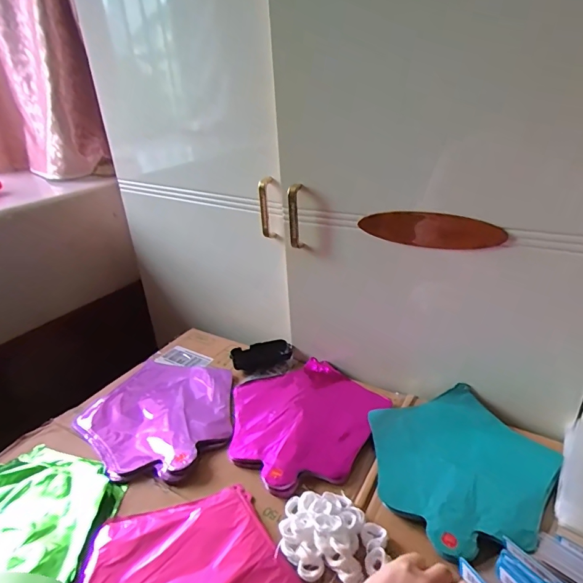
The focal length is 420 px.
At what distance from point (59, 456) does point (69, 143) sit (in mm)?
917

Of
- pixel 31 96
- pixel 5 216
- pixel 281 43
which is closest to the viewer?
pixel 281 43

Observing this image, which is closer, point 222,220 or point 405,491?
point 405,491

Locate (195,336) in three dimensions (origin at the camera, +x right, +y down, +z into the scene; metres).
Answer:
(-0.203, 0.095, 0.890)

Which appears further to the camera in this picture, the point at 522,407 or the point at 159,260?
the point at 159,260

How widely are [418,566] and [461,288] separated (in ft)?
1.30

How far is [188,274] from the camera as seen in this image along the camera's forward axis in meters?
1.21

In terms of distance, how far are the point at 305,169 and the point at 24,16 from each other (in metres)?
1.19

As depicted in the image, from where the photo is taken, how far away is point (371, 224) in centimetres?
61.9

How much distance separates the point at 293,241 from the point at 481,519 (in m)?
0.45

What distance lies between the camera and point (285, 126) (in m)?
0.66

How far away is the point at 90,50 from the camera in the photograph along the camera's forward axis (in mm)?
992

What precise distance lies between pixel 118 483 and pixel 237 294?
81.7 centimetres

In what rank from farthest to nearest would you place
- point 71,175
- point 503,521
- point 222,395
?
point 71,175
point 222,395
point 503,521

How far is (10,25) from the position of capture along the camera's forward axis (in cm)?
133.4

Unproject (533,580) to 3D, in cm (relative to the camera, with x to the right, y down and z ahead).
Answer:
(23.2, 27.7, 40.5)

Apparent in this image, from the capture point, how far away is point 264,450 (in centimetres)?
58.3

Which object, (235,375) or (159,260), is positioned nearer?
(235,375)

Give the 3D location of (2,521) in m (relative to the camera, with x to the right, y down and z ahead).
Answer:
(-0.355, 0.283, 0.520)

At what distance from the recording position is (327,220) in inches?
25.67

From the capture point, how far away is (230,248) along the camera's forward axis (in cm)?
123.1

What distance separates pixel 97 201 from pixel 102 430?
64.6 cm

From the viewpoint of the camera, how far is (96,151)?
116.7cm
